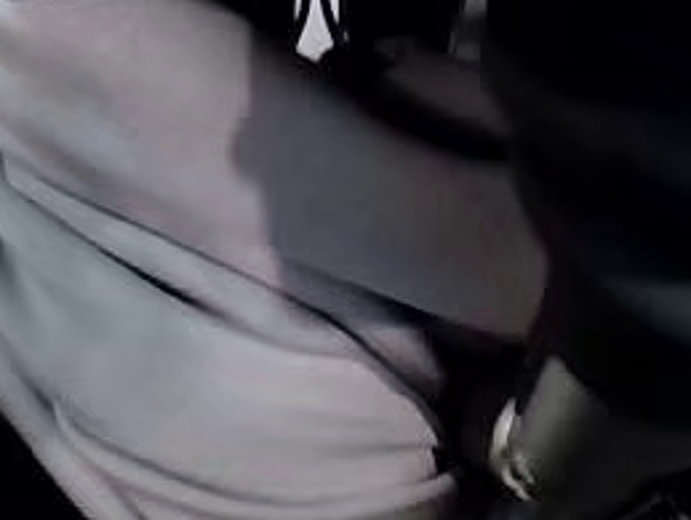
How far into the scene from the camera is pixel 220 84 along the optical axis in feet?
0.313

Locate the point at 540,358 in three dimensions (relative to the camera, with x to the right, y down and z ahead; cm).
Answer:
(2.1, 1.1, 8.8)

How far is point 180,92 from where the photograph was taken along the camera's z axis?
96 mm

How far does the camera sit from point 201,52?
9.5cm

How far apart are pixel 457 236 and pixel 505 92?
0.025m

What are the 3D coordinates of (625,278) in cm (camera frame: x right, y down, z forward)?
(2.3, 0.2, 6.9)

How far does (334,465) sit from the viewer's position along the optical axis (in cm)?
10.0

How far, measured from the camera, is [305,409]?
0.316 ft

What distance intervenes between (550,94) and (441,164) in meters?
0.024

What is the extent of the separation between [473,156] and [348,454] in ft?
0.125

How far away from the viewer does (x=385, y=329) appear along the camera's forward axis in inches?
3.80

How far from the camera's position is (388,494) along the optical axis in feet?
0.332

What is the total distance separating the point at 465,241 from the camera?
9.2 centimetres

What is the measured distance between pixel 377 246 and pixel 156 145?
0.093ft

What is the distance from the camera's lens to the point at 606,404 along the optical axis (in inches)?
3.34

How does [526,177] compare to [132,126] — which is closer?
[526,177]

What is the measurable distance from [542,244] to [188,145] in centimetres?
4.3

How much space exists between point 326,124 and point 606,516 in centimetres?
5.9

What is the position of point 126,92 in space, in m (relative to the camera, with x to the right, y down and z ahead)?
(-0.025, -0.019, 0.097)
